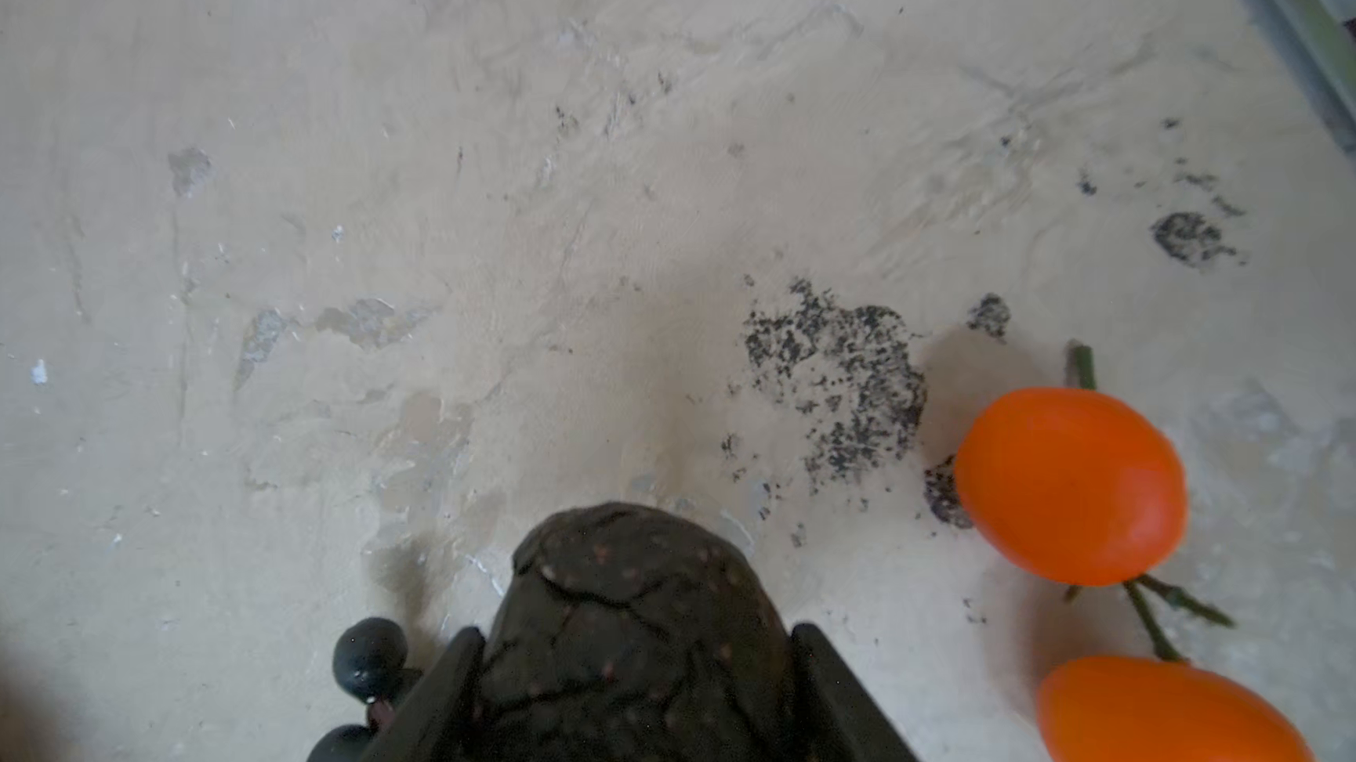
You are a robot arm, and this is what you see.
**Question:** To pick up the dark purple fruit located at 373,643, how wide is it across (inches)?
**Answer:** 0.7 in

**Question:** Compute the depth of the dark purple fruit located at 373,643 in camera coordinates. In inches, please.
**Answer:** 5.5 in

